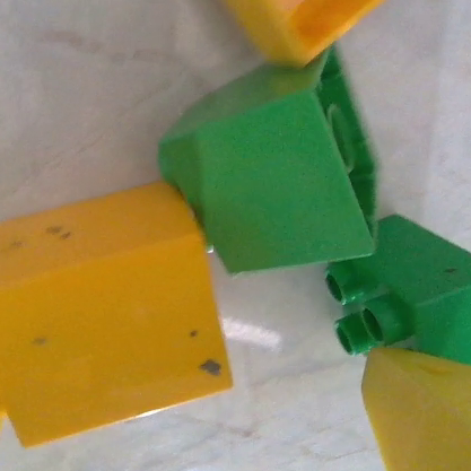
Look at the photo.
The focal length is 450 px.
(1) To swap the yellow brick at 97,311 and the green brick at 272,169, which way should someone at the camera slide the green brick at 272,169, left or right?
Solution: Left.
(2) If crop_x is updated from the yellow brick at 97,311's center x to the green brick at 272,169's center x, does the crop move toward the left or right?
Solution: Right.
